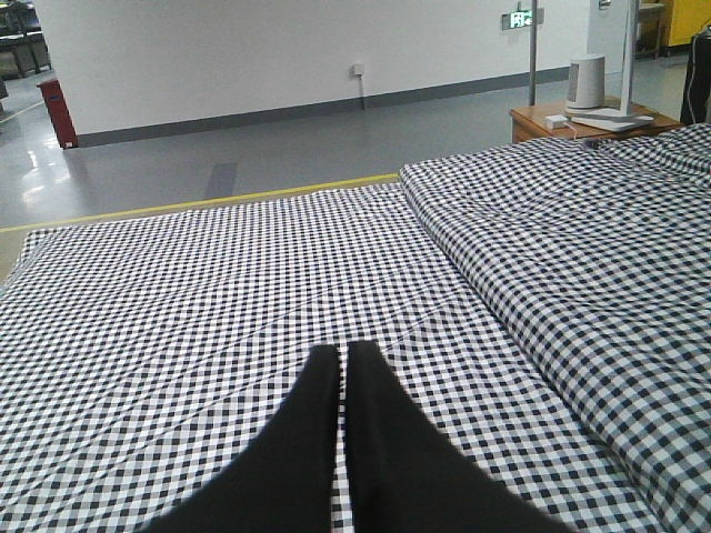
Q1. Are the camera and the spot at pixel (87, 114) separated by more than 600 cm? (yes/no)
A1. No.

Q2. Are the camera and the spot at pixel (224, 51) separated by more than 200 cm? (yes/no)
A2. Yes.

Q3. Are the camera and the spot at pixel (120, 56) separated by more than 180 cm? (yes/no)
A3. Yes.

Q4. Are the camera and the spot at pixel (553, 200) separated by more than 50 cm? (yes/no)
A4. Yes.

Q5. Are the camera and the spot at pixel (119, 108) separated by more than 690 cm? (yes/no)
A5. No.

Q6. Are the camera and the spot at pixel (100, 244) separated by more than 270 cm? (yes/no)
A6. No.

